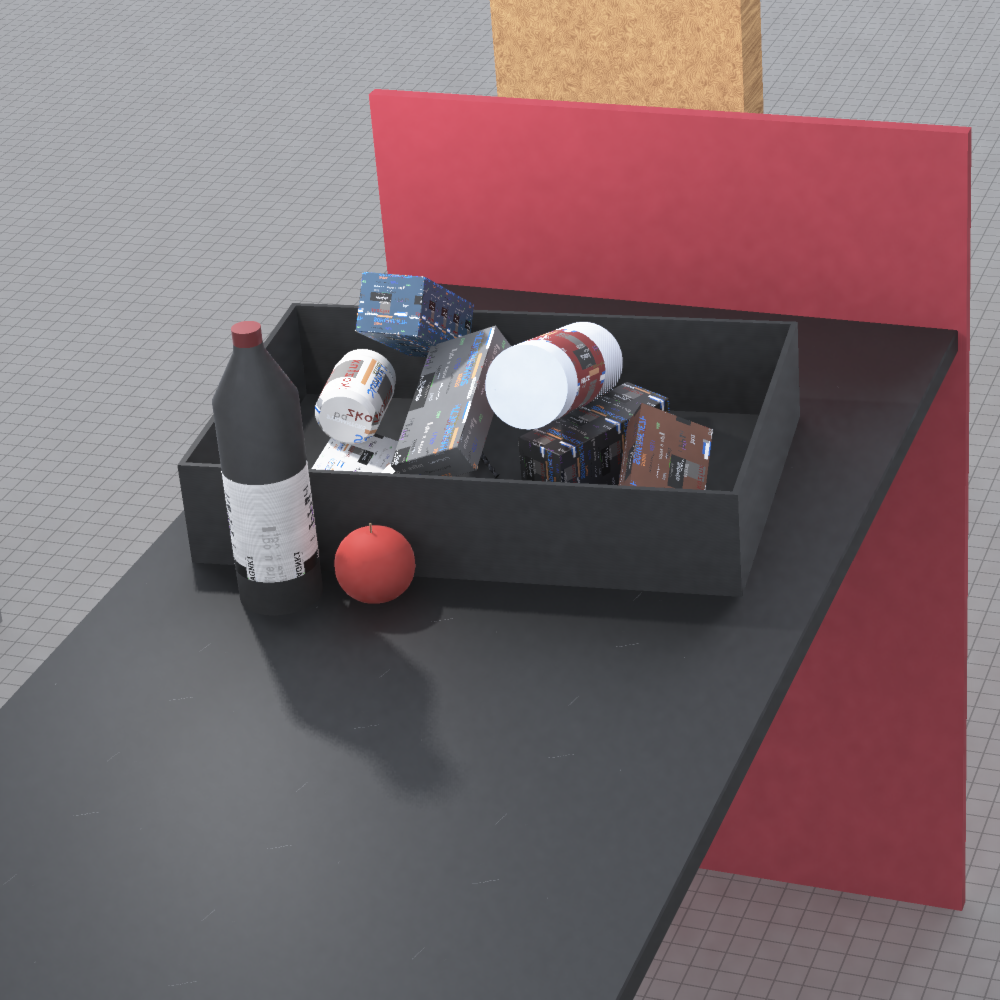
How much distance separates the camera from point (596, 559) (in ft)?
9.281

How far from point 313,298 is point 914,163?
2564 millimetres

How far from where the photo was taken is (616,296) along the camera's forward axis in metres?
3.453

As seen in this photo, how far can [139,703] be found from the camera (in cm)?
271.9

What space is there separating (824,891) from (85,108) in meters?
3.591

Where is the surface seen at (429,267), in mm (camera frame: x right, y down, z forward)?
(-91, -300, 3532)

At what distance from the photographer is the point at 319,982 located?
231.8 centimetres

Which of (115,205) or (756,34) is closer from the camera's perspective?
(756,34)

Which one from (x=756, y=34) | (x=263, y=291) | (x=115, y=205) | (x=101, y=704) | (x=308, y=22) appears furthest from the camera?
(x=308, y=22)

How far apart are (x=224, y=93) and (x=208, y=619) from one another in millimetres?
4049

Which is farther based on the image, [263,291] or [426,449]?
[263,291]

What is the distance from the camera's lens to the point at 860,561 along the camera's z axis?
351.5 centimetres

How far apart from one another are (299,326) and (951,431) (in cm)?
81.5

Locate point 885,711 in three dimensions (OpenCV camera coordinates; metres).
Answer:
(0.509, 0.279, 3.614)

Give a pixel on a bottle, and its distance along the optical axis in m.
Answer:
(266, 480), 2.769 m

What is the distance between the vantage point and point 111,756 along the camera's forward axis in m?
2.641

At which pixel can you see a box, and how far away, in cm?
(410, 312), 295.6 cm

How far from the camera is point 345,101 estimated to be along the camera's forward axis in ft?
21.688

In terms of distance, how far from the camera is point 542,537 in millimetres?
2832
